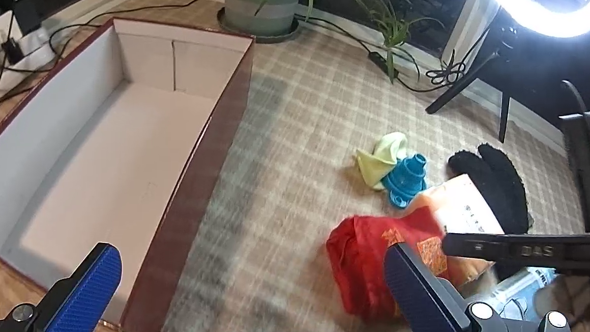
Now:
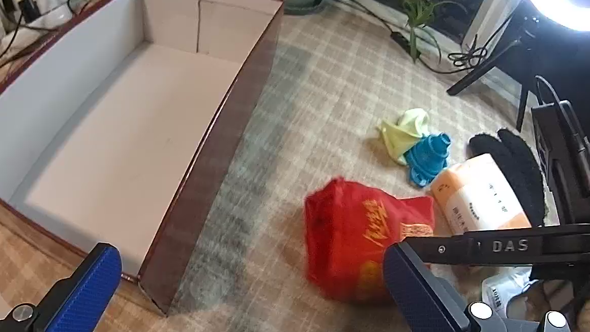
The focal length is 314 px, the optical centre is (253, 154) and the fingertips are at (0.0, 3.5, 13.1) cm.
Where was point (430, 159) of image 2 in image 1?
[408, 181]
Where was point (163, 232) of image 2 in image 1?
[145, 272]
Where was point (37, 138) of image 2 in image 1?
[26, 183]
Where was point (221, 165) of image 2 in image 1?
[199, 206]
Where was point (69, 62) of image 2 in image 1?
[52, 110]
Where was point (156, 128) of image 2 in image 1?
[137, 170]
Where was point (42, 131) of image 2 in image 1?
[31, 176]
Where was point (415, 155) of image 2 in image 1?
[393, 178]
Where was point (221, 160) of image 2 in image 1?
[198, 200]
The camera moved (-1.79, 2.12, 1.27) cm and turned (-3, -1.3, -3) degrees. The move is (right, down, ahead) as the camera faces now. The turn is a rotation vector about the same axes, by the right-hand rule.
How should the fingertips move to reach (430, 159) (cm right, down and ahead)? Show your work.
Same point in image 1: (408, 181)
Lens distortion: too large to triangulate
Depth by eye ≈ 30.2 cm
Right of the camera ≈ 19.2 cm
Down from the camera ≈ 0.6 cm
From the fingertips = (right, down, depth) - fingertips = (19.2, 0.6, 30.2) - (0.0, 3.5, 13.1) = (19.2, -2.9, 17.1) cm
Between the fingers? no
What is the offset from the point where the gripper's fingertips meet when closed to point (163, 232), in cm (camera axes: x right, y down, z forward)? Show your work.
Same point in image 1: (145, 272)
Lens distortion: too large to triangulate
Depth by eye ≈ 14.0 cm
Right of the camera ≈ -4.3 cm
Down from the camera ≈ 3.7 cm
From the fingertips = (right, down, depth) - fingertips = (-4.3, 3.7, 14.0) - (0.0, 3.5, 13.1) = (-4.3, 0.2, 0.9) cm
Between the fingers? maybe
